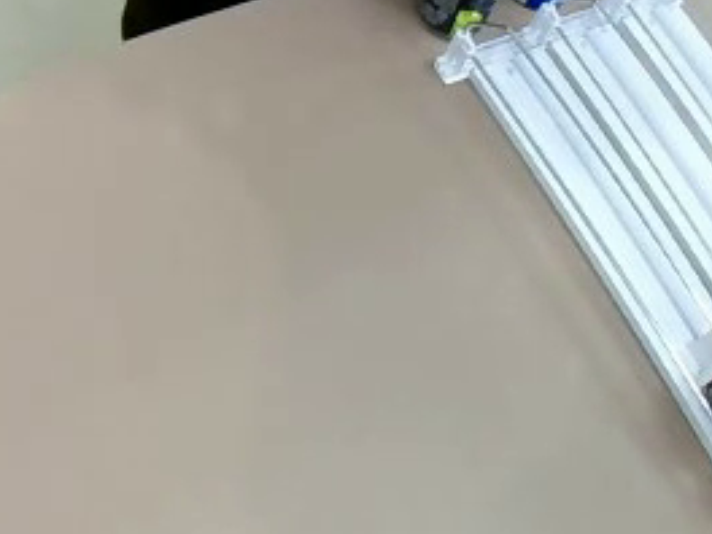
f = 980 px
Estimate the camera's range to the surface at column 217, row 144. Reply in plain English.
Answer: It's roughly 0.603 meters from the lens.
Along the viewing direction, how far away is the surface at column 565, row 149? Reply in plain English.
Answer: I'd say 0.657 meters.
Distance of the surface at column 591, row 230 from the lens? Reply in plain English.
Answer: I'd say 0.635 meters.
Distance of the surface at column 529, row 373 from camera < 0.3 meters? Return a boolean.
Answer: False
Give me the range from the camera to the surface at column 546, row 411. Reply in plain English.
Answer: 0.584 meters.
Depth check: is the surface at column 144, row 74 in front of the surface at column 63, row 378 from the camera's point of view? Return a boolean.
Answer: False
